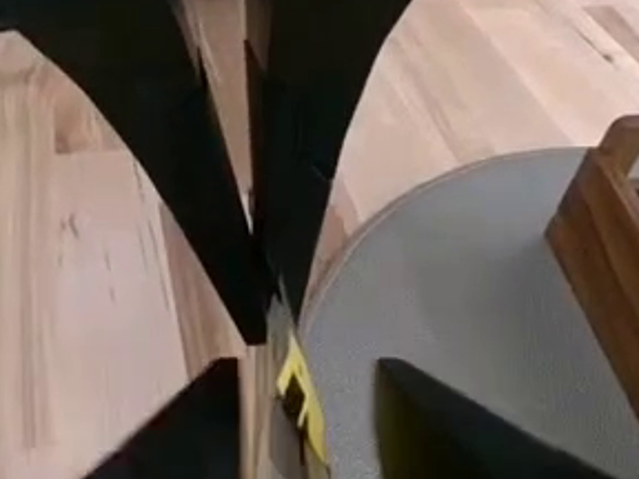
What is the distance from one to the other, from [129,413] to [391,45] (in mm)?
293

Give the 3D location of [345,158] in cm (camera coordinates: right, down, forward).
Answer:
(1.1, -4.0, 36.1)

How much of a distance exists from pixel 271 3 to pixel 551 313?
241 millimetres

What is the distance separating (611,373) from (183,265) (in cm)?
17.2

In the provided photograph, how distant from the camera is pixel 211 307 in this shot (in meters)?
0.280

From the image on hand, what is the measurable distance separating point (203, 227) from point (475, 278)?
0.215m

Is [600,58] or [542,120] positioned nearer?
[542,120]

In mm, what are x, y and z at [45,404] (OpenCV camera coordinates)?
(-93, 56, 237)

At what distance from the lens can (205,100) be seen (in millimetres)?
105

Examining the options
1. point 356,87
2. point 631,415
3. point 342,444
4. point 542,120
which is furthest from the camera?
point 542,120

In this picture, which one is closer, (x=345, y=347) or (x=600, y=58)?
(x=345, y=347)

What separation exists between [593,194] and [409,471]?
0.241m

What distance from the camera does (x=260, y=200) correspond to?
0.118 m

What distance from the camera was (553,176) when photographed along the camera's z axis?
1.232ft

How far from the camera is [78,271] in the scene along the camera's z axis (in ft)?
0.926

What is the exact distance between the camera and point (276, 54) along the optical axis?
3.99 inches

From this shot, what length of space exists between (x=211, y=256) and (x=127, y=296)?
0.551 feet

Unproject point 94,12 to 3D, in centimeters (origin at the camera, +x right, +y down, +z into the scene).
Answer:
(-2.9, -2.9, 9.0)

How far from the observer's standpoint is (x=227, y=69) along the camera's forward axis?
402mm

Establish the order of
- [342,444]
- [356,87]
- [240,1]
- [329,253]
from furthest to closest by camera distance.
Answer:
[240,1], [329,253], [342,444], [356,87]

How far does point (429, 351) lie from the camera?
0.281m

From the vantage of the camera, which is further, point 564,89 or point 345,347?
point 564,89

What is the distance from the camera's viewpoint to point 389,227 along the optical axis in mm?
329
